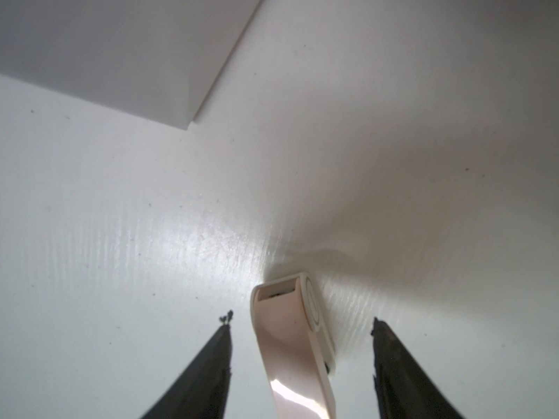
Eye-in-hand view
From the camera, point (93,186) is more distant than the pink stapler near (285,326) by 26 millimeters.
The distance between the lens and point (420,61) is 99 millimeters.
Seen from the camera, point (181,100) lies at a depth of 112 millimeters.
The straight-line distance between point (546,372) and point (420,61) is 177 millimeters.
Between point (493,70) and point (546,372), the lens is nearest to point (493,70).
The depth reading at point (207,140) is 115 millimeters.
